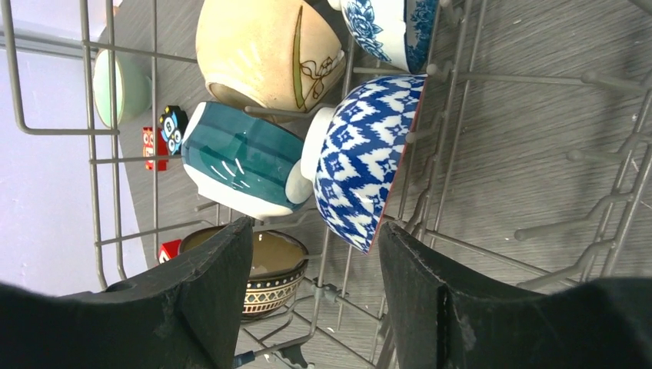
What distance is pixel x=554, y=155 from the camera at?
9 in
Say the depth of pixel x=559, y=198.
9 in
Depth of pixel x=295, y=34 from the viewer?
8 in
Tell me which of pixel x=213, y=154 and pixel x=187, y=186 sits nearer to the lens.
Pixel x=213, y=154
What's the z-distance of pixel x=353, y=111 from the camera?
7 in
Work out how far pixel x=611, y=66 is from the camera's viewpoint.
8 in
